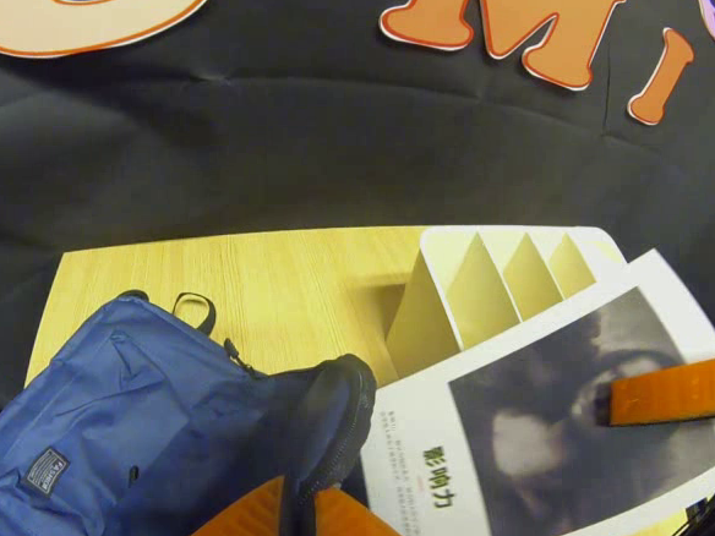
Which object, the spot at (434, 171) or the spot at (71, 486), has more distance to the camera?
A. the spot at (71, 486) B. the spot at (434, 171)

B

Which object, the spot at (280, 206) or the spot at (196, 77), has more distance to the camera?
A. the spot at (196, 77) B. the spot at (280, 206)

B

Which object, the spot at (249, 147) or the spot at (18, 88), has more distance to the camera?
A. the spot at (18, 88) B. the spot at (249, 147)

B

